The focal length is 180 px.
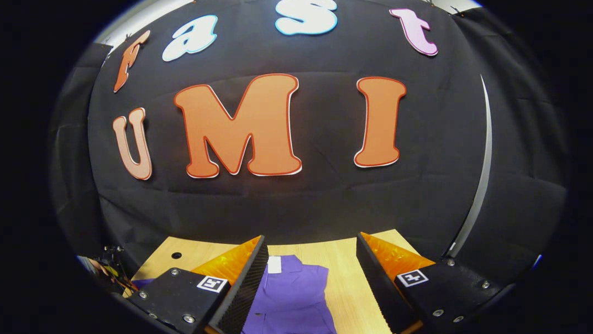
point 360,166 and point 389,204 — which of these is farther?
point 389,204

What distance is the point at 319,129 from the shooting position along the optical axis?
1.481ft

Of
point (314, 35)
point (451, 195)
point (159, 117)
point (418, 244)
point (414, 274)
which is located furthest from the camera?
point (418, 244)

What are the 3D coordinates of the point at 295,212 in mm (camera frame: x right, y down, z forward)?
(-3, 171, 575)

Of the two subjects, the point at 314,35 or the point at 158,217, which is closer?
the point at 314,35

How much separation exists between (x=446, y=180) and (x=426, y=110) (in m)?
0.352

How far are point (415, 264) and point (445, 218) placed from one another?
83.2 centimetres

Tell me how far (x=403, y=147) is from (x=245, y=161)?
48.9 centimetres

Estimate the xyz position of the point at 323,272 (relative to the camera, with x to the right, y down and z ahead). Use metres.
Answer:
(0.086, 0.403, 0.488)

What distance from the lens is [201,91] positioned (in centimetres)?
38.2

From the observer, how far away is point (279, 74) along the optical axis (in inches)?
15.06

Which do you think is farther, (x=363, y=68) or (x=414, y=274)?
(x=363, y=68)

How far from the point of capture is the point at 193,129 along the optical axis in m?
0.420

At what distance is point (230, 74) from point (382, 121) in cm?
44.3

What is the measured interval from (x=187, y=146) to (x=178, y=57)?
32.5cm

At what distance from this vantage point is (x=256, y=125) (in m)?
0.431

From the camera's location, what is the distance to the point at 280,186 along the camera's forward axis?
0.521m

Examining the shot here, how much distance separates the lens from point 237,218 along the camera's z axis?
1.889 feet

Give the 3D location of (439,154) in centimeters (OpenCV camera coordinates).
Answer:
(53.6, -5.2, 50.2)

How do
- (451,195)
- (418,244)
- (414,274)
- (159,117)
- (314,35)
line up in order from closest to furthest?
(414,274) < (314,35) < (159,117) < (451,195) < (418,244)

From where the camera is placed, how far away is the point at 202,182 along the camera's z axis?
0.499m

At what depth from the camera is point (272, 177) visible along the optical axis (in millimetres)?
504

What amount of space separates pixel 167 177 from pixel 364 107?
66.7cm
